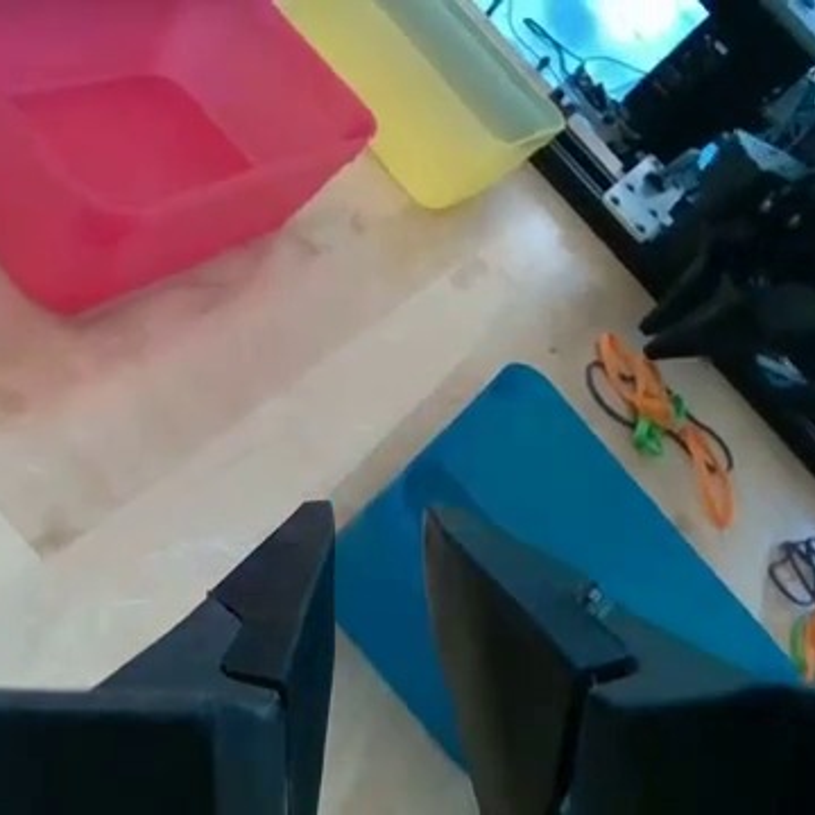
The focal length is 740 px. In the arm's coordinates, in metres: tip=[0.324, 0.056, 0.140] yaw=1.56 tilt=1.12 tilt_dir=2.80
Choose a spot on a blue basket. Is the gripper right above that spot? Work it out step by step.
Blue basket: pixel (548, 521)
Going straight down, the gripper lands at: (55, 750)
Gap right in the picture ≈ 0.196 m
Gap up in the picture ≈ 0.120 m
Picture right, in the arm's axes = (cos(yaw), sin(yaw)) = (cos(1.56), sin(1.56)) = (0.011, 1.000)
Picture up, in the arm's axes = (-sin(yaw), cos(yaw)) = (-1.000, 0.011)
Move = gap right × picture right + gap up × picture up = 0.196 × (0.011, 1.000) + 0.120 × (-1.000, 0.011) = (-0.118, 0.197) m
New position = tip + move = (0.324, 0.056) + (-0.118, 0.197) = (0.206, 0.253) m
Distance to move = √((-0.118)² + 0.197²) = 0.230 m
Lined up (within 0.02 m)? 0.230 ≥ 0.02, so no
